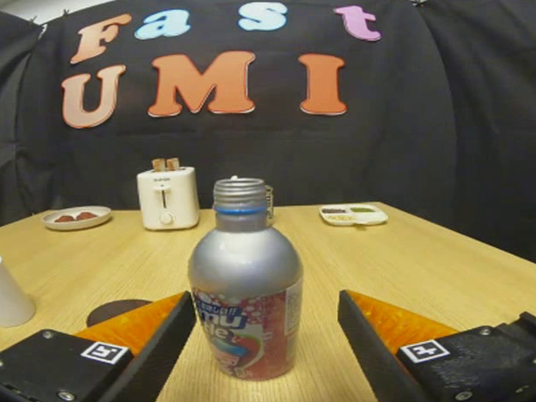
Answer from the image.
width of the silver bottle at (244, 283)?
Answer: approx. 2.7 inches
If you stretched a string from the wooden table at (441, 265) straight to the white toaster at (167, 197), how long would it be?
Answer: approx. 24.5 inches
